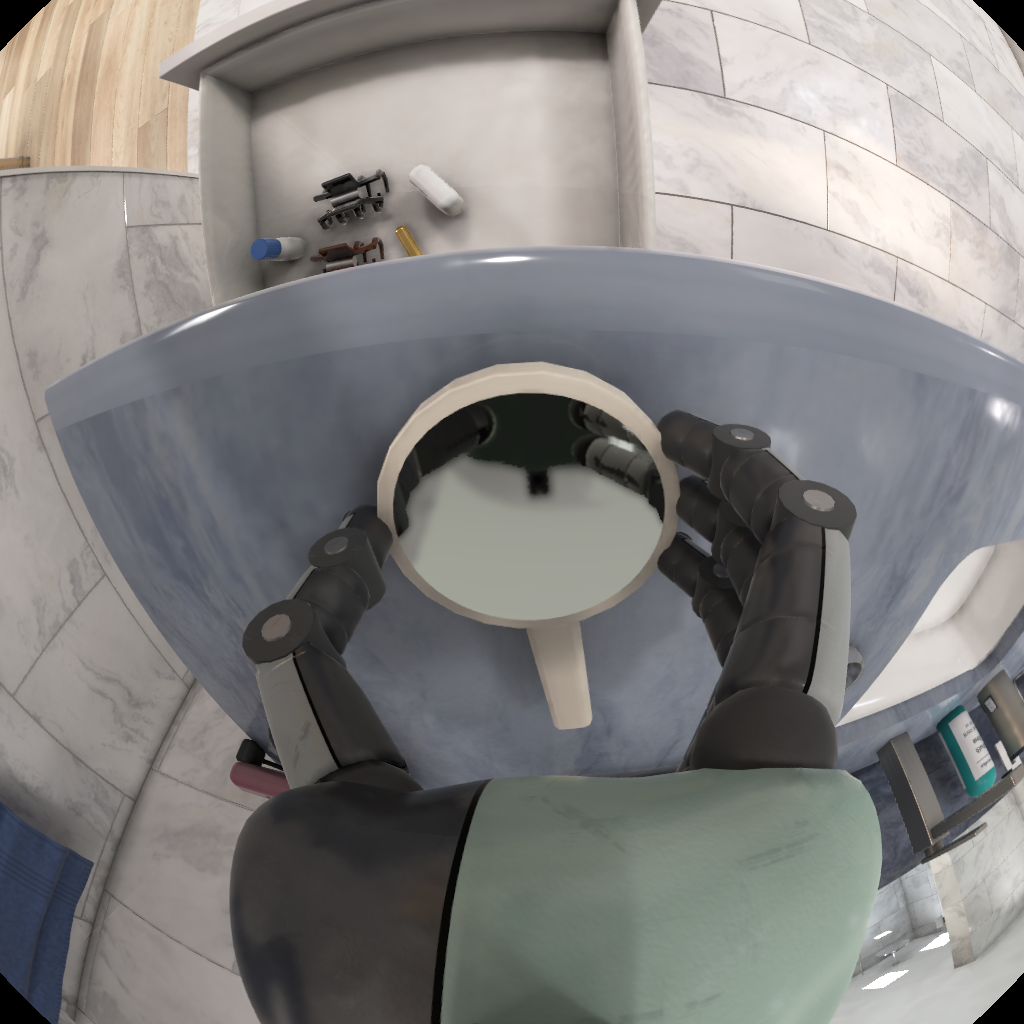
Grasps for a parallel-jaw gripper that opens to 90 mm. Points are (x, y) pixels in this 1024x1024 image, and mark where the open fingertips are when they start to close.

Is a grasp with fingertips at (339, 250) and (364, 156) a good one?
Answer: No

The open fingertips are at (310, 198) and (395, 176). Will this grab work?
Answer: Yes

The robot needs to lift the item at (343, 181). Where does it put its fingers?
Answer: [[316, 180], [388, 228]]

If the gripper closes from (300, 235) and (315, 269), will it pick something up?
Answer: No

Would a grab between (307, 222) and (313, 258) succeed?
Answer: No

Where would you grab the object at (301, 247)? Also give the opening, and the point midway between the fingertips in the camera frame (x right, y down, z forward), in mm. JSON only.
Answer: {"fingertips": [[276, 267], [285, 229]], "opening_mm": 34, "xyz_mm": [-192, -219, 259]}

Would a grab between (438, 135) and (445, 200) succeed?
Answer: No

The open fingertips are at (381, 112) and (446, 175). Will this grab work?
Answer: No

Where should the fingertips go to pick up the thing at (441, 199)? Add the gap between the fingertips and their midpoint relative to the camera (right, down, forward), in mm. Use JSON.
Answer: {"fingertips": [[421, 210], [459, 176]], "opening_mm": 40, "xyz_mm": [-55, -245, 250]}

